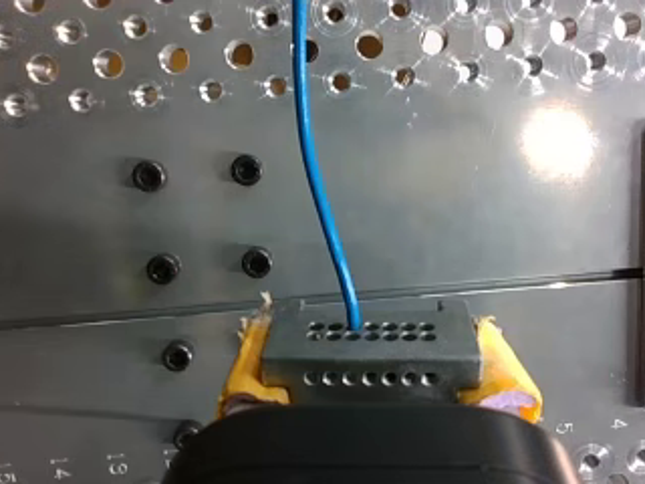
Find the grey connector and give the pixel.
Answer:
(369, 341)

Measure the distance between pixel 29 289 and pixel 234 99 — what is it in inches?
3.65

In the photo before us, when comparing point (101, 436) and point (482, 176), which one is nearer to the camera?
point (482, 176)

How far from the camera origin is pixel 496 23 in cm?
18.7

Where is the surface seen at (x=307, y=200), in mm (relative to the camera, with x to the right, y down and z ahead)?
(-5, -13, 199)

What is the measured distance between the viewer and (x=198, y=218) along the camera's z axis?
7.92 inches

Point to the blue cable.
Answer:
[315, 172]

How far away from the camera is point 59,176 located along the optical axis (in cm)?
20.0

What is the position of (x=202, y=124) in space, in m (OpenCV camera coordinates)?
(-0.038, -0.037, 0.195)

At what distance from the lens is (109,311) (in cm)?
20.9

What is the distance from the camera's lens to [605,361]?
0.21 metres

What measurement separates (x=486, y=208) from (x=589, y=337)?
6.0 cm

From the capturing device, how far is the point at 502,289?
204 mm

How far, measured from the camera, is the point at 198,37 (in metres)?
0.19

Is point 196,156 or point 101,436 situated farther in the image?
point 101,436

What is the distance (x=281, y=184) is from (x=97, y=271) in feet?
0.22

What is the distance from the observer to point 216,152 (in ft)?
0.65

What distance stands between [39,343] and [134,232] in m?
0.05
